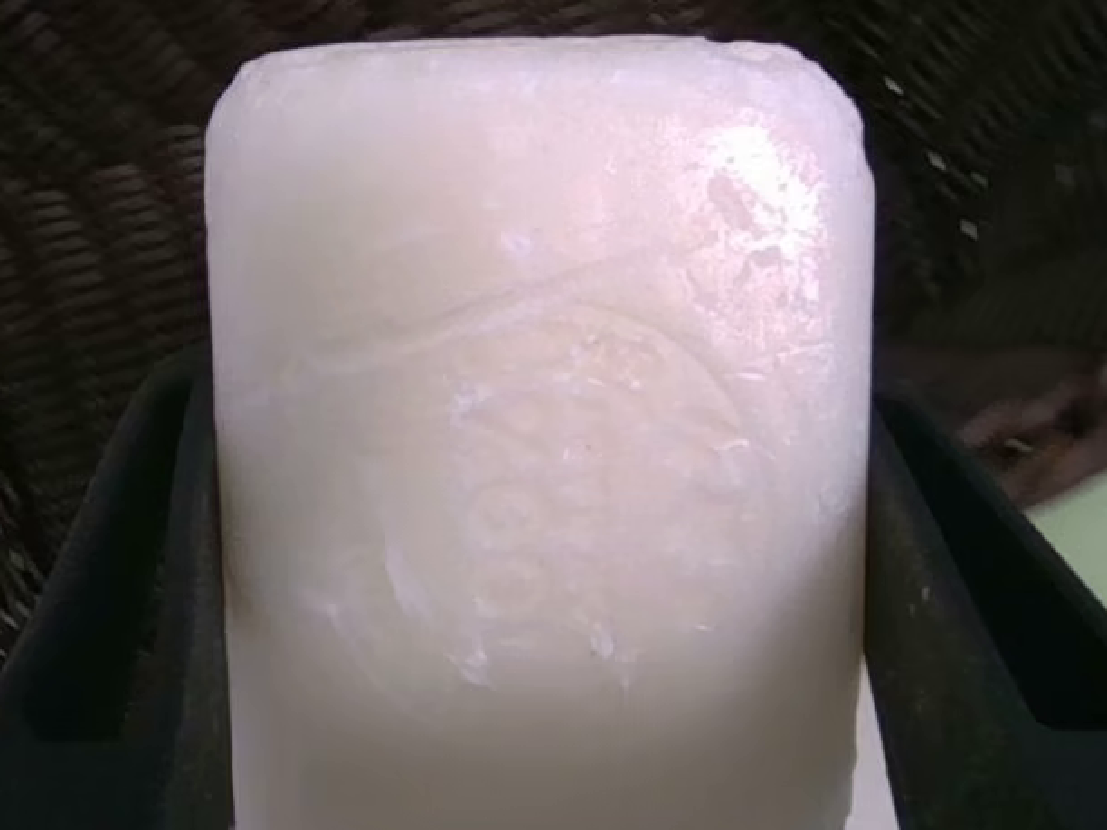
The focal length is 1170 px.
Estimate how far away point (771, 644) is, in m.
0.110
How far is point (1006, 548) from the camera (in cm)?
10.1
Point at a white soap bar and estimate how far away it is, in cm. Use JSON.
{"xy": [543, 228], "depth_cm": 10.7}
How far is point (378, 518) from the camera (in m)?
0.109
